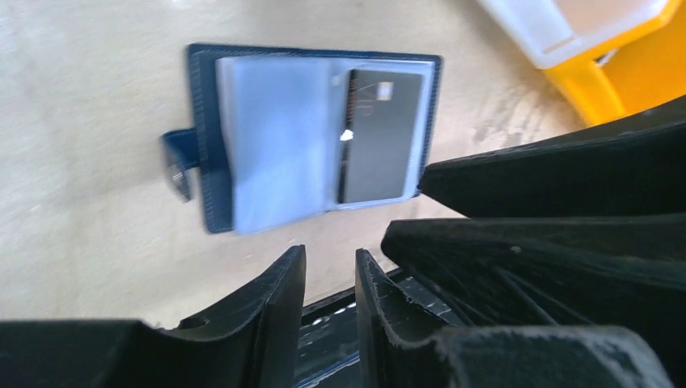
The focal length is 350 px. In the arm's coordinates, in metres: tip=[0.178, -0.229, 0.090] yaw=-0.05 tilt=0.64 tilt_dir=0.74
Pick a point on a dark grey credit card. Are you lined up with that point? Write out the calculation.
Dark grey credit card: at (381, 132)
Spot straight below the gripper: (277, 196)
Gap right in the image ≈ 0.072 m
Gap up in the image ≈ 0.031 m
Image right, in the arm's axes = (cos(yaw), sin(yaw)) = (cos(-0.05), sin(-0.05)) = (0.999, -0.050)
Image up, in the arm's axes = (-sin(yaw), cos(yaw)) = (0.050, 0.999)
Move = gap right · image right + gap up · image up = 0.072 · (0.999, -0.050) + 0.031 · (0.050, 0.999) = (0.073, 0.027) m
Goal = tip + move = (0.178, -0.229) + (0.073, 0.027) = (0.251, -0.202) m
Distance to move = √(0.073² + 0.027²) = 0.078 m
Lined up (within 0.02 m)? 0.078 ≥ 0.02, so no
